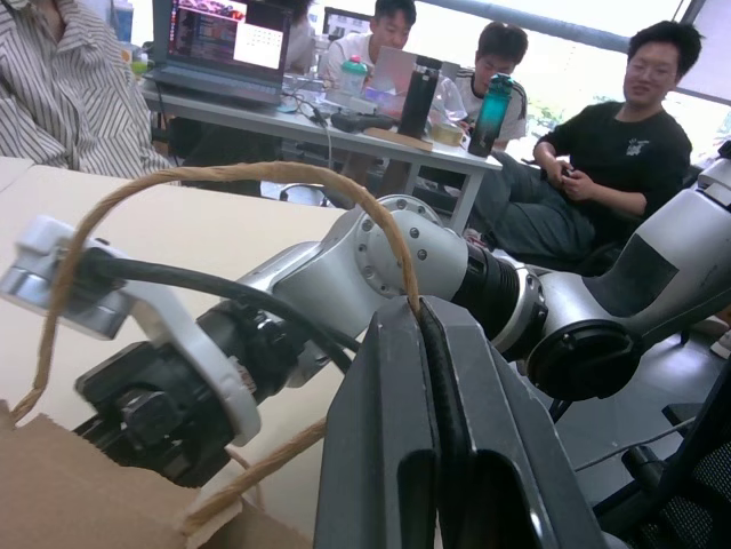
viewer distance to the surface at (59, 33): 40.0 inches
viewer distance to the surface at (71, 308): 6.2 inches
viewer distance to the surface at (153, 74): 44.7 inches
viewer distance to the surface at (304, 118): 43.8 inches
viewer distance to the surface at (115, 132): 43.9 inches
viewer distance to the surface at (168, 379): 6.8 inches
